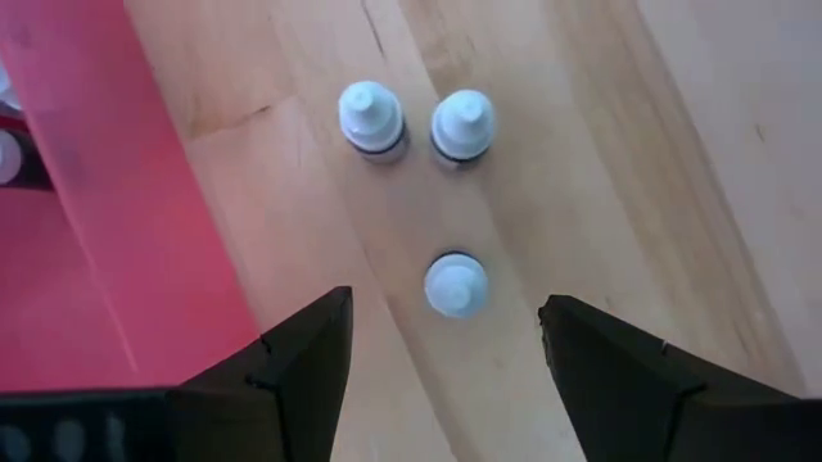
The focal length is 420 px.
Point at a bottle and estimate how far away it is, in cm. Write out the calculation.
Location: (464, 121)
Edges: (432, 129), (495, 129)
Size in pixels = 495 - 432 = 63 px
Real size ≈ 1.7 cm
Distance from the camera = focal length * real size / size in pixels = 420 * 1.7 / 63 = 11.3 cm
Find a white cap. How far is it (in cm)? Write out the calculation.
Location: (455, 277)
Edges: (425, 285), (487, 285)
Size in pixels = 487 - 425 = 62 px
Real size ≈ 1.7 cm
Distance from the camera = focal length * real size / size in pixels = 420 * 1.7 / 62 = 11.5 cm
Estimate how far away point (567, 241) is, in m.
0.151
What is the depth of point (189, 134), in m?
0.151
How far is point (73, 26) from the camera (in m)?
0.129
